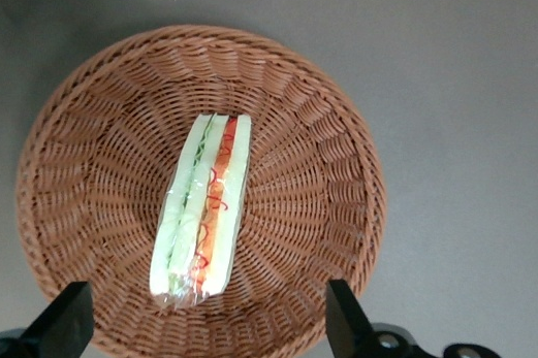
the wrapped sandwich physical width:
6 cm.
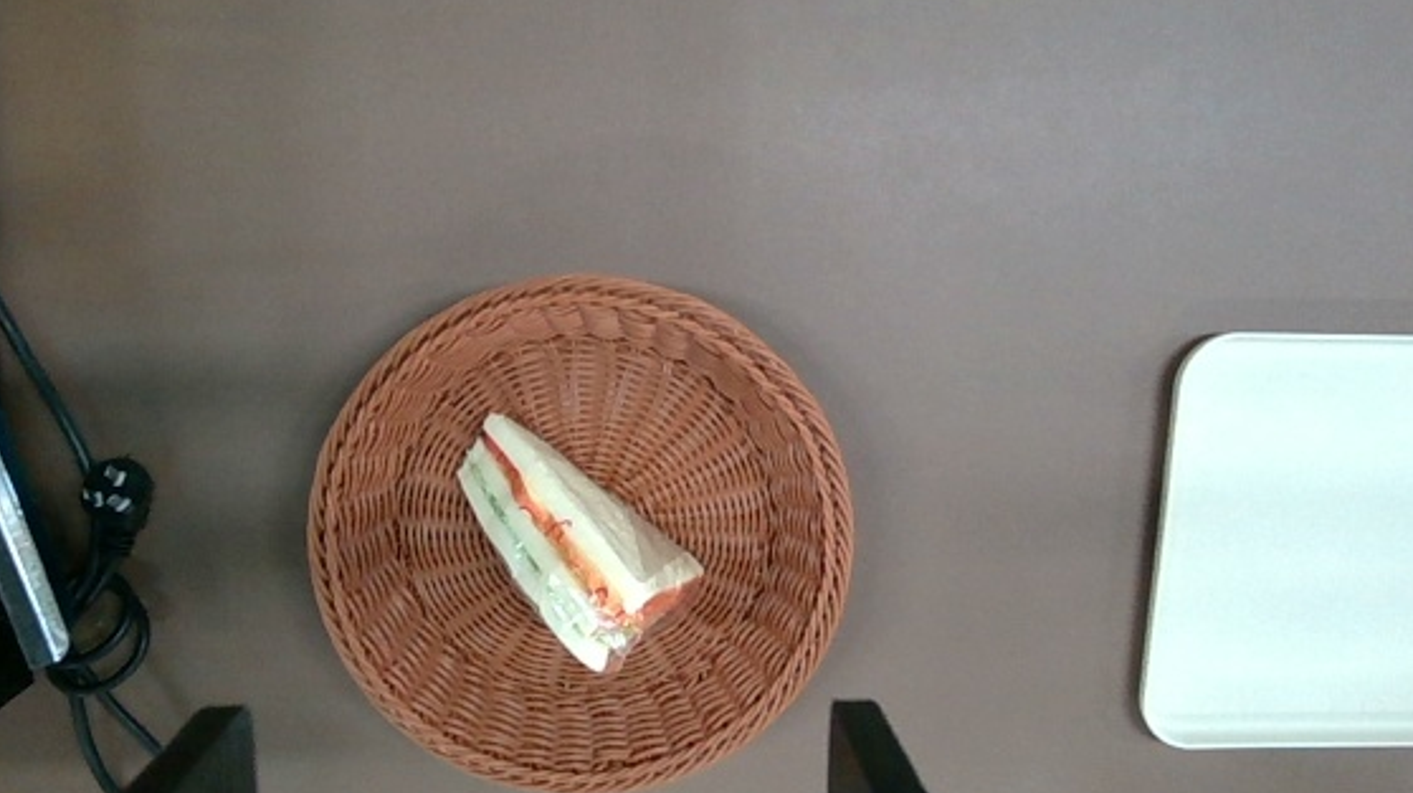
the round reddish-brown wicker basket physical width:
29 cm.
